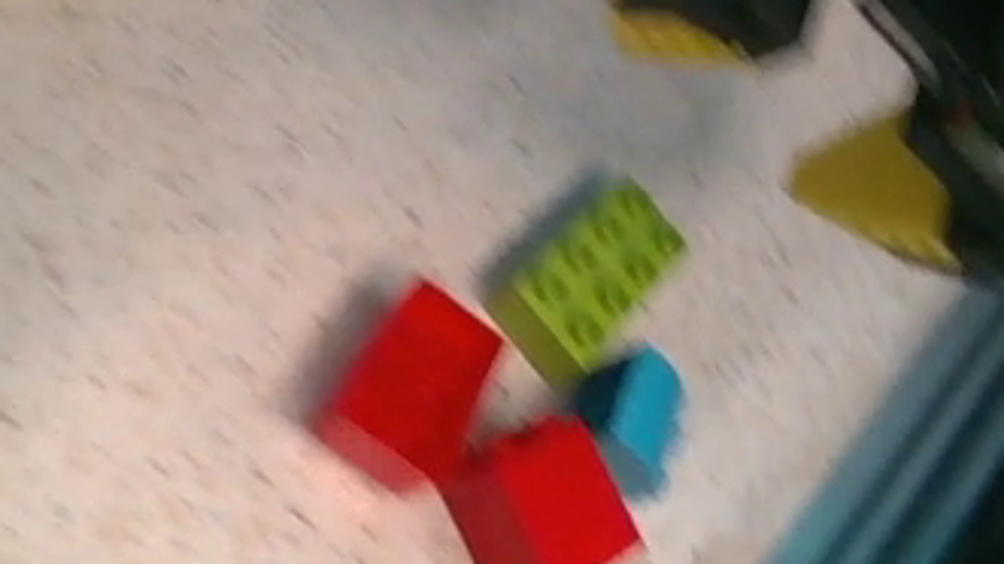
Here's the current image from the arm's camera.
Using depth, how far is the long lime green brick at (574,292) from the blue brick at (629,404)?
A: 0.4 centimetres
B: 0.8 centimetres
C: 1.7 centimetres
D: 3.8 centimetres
D: 3.8 centimetres
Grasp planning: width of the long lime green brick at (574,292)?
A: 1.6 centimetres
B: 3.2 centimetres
B: 3.2 centimetres
